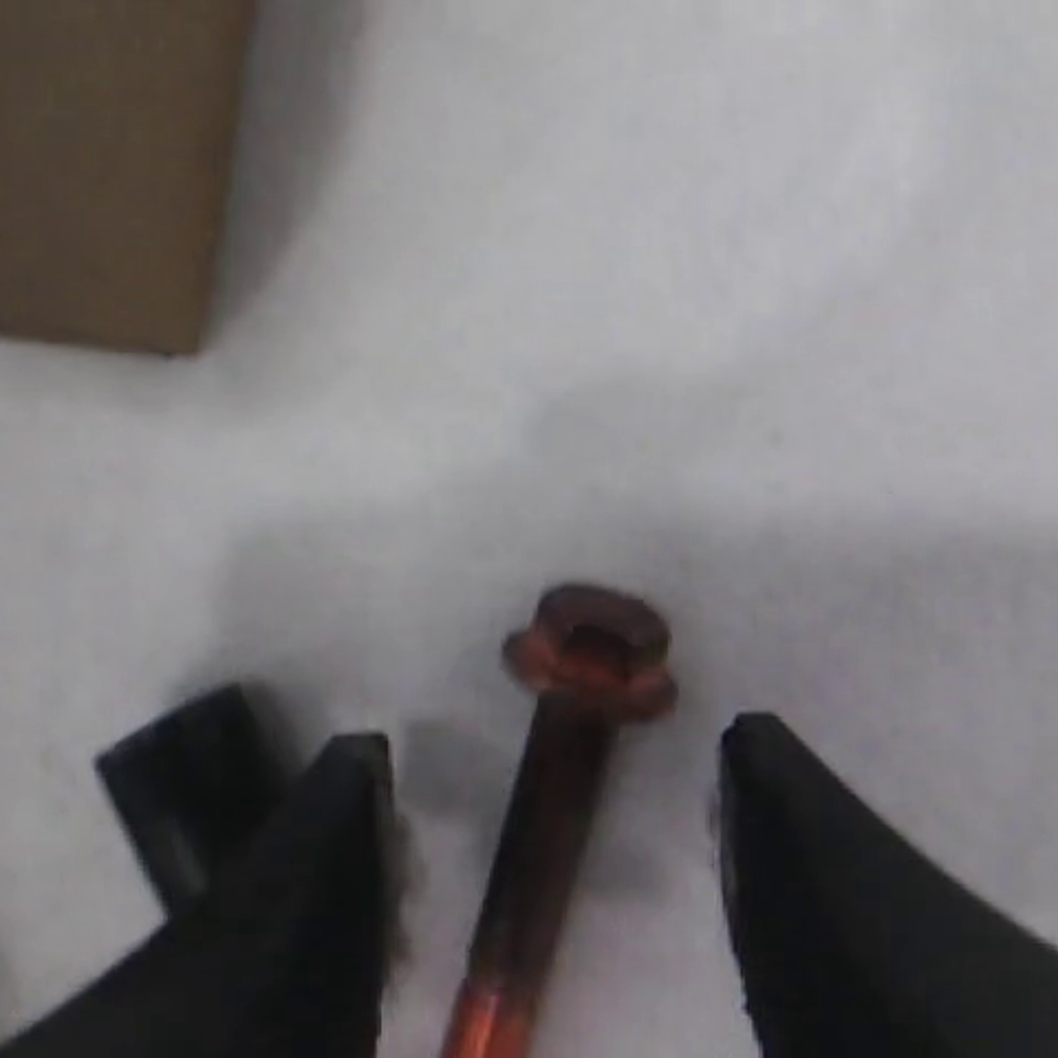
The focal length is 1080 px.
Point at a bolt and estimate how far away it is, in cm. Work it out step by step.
Position in the image: (594, 649)
Edge pixels: (541, 998), (602, 590)
Apparent size = sqrt((602 - 541)**2 + (998 - 590)**2) = 413 px
Real size ~ 5.0 cm
Depth = focal length * real size / apparent size = 1080 * 5.0 / 413 = 13.1 cm
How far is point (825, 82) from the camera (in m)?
0.13
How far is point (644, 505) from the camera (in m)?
0.14
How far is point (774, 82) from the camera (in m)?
0.13
